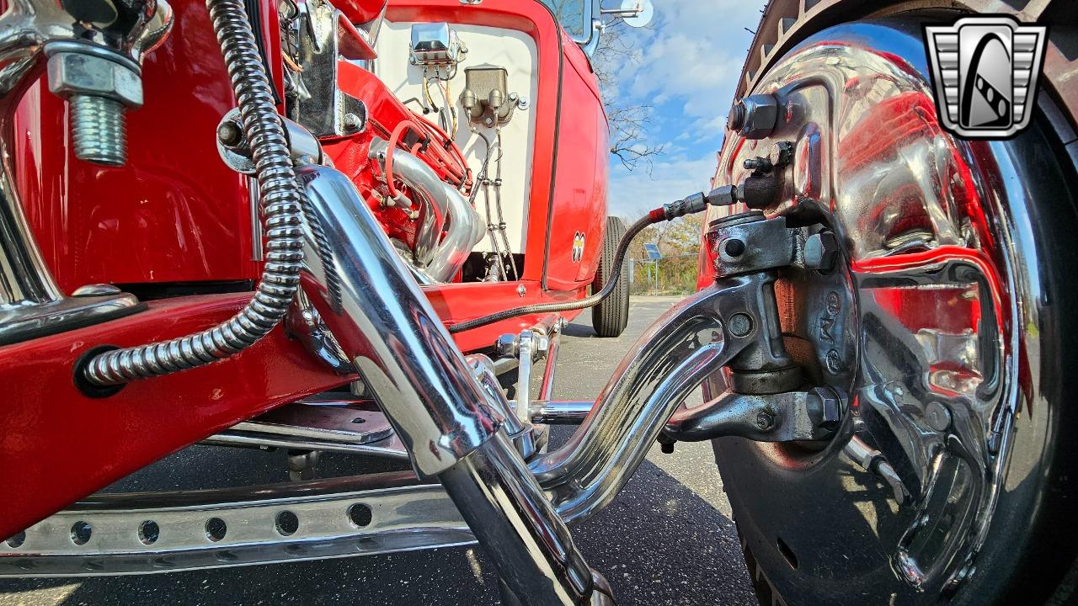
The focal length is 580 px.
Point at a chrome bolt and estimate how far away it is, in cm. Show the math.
Position in the image: (96, 103)
Opposite edges: (81, 52), (114, 165)
Apparent size = sqrt((114 - 81)^2 + (165 - 52)^2) = 118 px
Physical size: about 4.2 cm
Depth = focal length * physical size / apparent size = 580 * 4.2 / 118 = 20.6 cm
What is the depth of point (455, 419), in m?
0.22
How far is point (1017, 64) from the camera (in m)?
0.21
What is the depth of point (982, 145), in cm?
22.0
